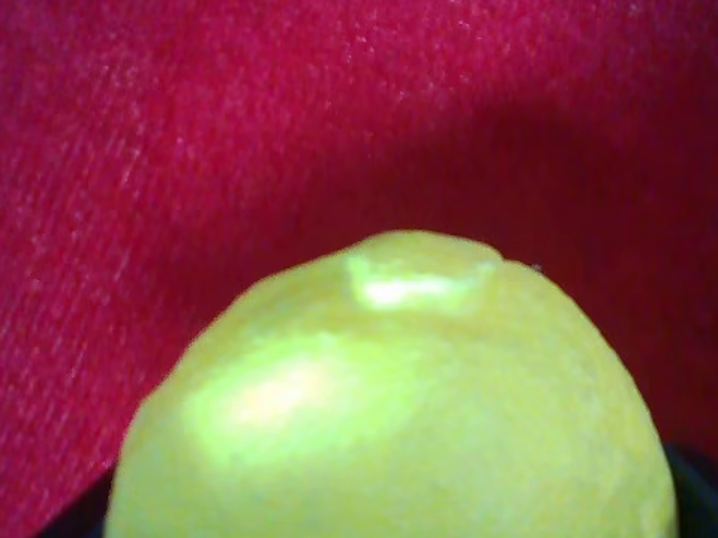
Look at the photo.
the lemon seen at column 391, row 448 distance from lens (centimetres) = 8
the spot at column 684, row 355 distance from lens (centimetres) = 14
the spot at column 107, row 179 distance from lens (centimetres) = 15
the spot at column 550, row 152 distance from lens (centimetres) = 14
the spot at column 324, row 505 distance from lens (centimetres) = 8
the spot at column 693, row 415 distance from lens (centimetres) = 14
